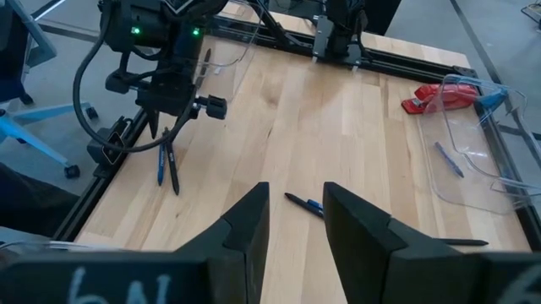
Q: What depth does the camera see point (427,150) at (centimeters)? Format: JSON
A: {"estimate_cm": 57.2}
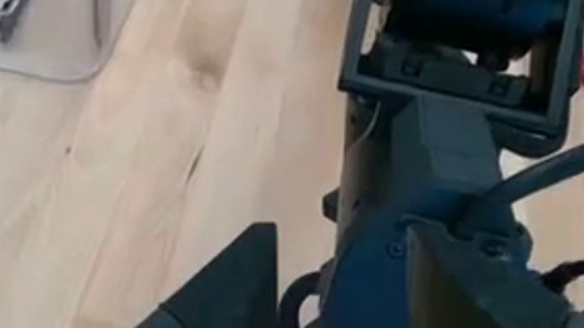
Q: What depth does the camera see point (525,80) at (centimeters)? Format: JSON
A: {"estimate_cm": 23.6}
